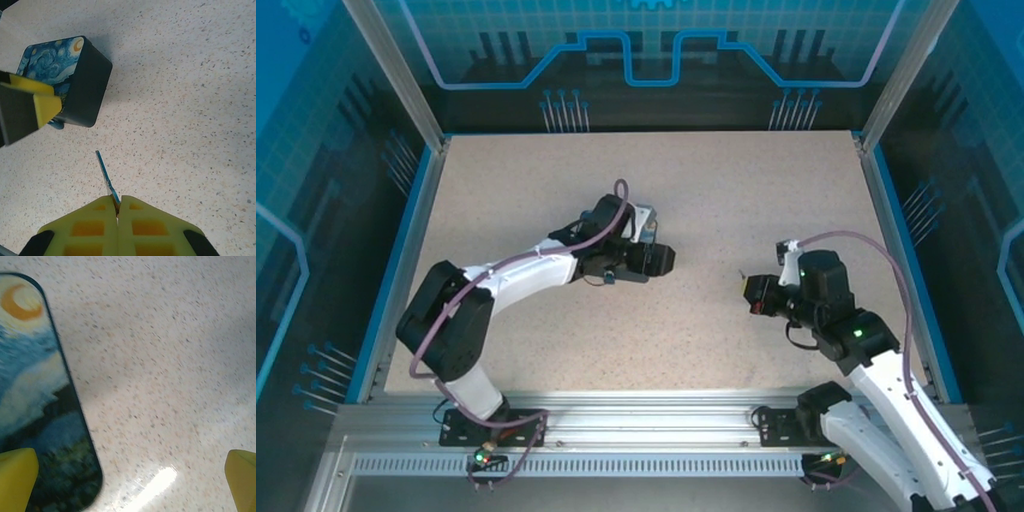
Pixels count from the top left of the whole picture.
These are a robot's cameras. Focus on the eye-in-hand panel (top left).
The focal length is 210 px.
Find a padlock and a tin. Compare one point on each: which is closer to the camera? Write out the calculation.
Padlock: at (54, 124), depth ≈ 38.7 cm
Tin: at (84, 85), depth ≈ 31.8 cm
Compare the depths: 31.8 < 38.7
Closer: tin
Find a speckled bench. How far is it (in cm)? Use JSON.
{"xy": [199, 106], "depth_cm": 26.3}
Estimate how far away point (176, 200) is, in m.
0.25
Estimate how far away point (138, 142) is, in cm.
29.8
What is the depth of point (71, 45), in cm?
32.5
